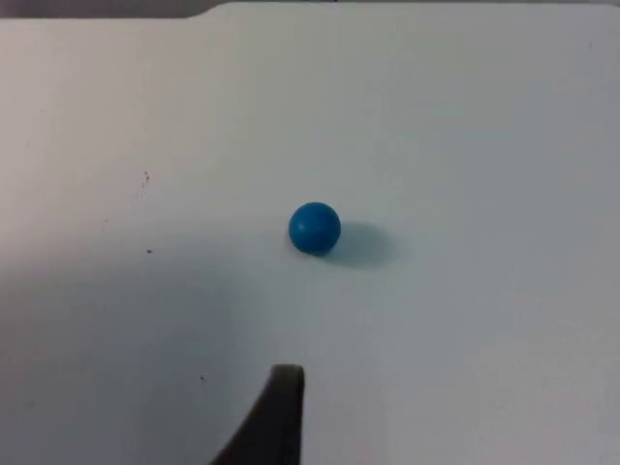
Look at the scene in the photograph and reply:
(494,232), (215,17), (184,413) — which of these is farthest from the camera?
(215,17)

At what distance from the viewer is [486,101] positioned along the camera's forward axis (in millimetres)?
590

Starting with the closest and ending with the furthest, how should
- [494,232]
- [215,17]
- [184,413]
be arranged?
1. [184,413]
2. [494,232]
3. [215,17]

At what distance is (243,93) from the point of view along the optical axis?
22.92 inches

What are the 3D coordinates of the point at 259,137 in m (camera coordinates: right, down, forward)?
(-0.047, -0.105, 0.555)

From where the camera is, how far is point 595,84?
1.999 ft

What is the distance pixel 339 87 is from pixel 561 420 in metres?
0.36

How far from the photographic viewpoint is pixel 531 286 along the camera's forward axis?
1.600ft

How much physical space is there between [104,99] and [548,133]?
0.43 meters

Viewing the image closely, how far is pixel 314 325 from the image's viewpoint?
0.46m

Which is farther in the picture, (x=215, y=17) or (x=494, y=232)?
(x=215, y=17)

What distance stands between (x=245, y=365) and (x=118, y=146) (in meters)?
0.24

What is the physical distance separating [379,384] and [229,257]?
159mm

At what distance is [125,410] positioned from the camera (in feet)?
1.39

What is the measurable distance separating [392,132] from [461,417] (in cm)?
27.1

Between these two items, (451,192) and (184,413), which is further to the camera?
(451,192)

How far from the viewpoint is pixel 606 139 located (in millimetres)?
572

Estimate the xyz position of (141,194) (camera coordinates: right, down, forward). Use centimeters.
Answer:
(-14.5, -4.8, 51.7)

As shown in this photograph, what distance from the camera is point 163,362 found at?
17.40 inches

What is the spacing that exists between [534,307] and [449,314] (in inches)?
2.75

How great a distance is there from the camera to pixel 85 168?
1.734ft

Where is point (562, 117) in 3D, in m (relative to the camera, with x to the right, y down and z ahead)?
(0.248, -0.129, 0.584)

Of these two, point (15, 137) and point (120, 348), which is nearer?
point (120, 348)
